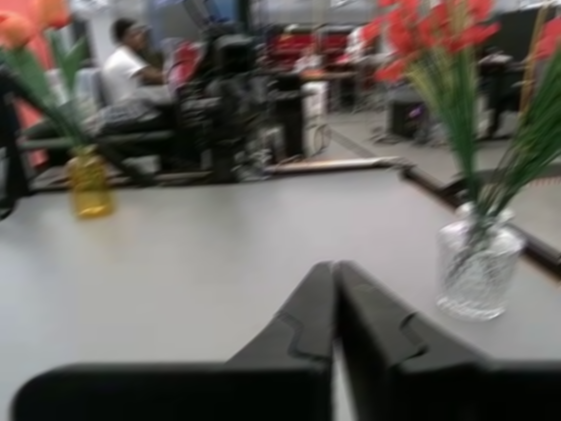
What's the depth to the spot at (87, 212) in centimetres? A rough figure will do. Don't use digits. Sixty-seven centimetres.
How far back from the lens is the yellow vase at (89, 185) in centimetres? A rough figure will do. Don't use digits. Sixty-seven centimetres.
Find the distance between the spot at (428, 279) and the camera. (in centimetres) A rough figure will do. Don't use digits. Forty-four centimetres.
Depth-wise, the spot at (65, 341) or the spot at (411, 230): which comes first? The spot at (65, 341).
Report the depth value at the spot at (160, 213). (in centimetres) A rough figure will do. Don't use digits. Sixty-seven centimetres.
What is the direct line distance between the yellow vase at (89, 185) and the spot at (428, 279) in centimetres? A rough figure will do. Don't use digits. Fifty-five centimetres.
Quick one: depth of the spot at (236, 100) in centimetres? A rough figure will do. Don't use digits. Fifty-six centimetres.
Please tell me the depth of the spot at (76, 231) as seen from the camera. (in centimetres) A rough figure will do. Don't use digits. Sixty-one centimetres.
